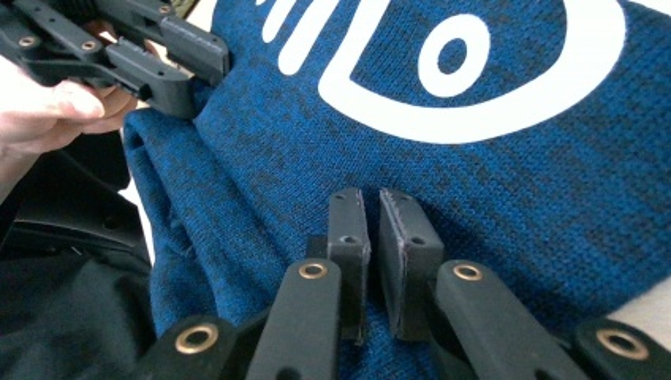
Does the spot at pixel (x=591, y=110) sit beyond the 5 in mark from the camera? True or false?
False.

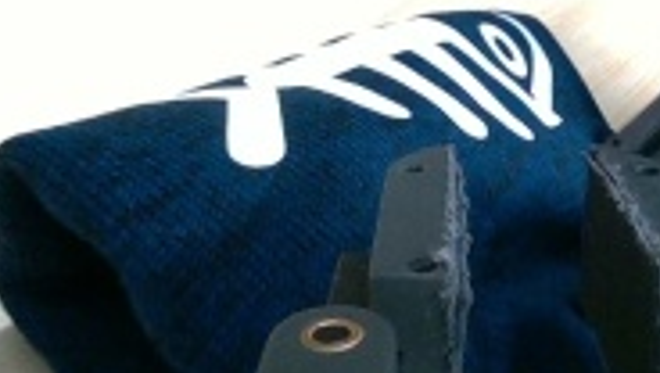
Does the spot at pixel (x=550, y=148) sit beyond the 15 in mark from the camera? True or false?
False.

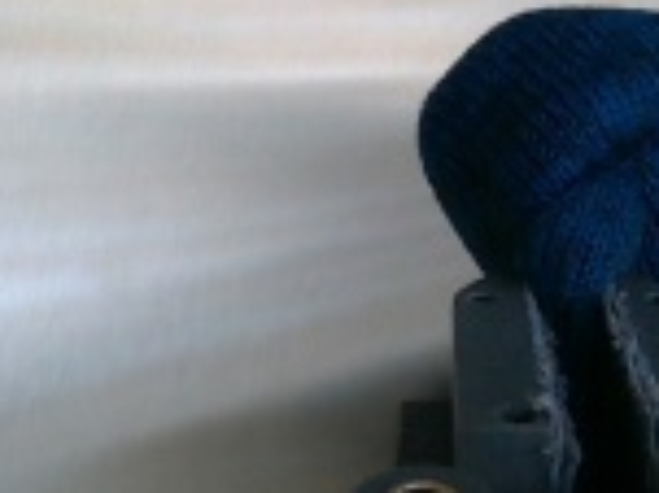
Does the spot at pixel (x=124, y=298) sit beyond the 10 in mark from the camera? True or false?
False.

